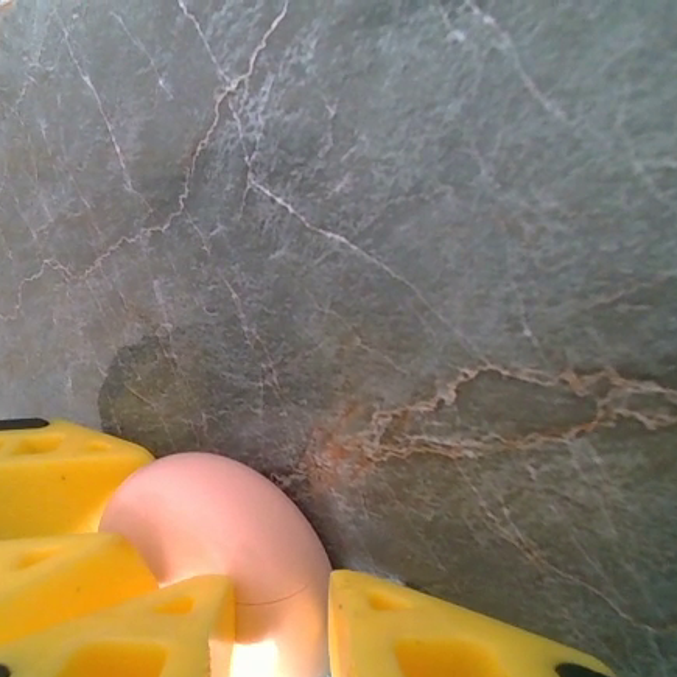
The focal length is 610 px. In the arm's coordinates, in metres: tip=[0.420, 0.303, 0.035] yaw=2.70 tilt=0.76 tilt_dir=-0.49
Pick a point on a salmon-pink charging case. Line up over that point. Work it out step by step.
Salmon-pink charging case: pixel (199, 514)
Going straight down, the gripper lands at: (282, 597)
Error right in the image ≈ -0.016 m
Error up in the image ≈ 0.009 m
Image right, in the arm's axes = (cos(yaw), sin(yaw)) = (cos(2.70), sin(2.70)) = (-0.904, 0.427)
Image up, in the arm's axes = (-sin(yaw), cos(yaw)) = (-0.427, -0.904)
Move = error right × image right + error up × image up = -0.016 × (-0.904, 0.427) + 0.009 × (-0.427, -0.904) = (0.011, -0.015) m
New position = tip + move = (0.420, 0.303) + (0.011, -0.015) = (0.431, 0.288) m
Distance to move = √(0.011² + (-0.015)²) = 0.019 m
Lined up to begin with (within 0.02 m)? 0.019 < 0.02, so yes
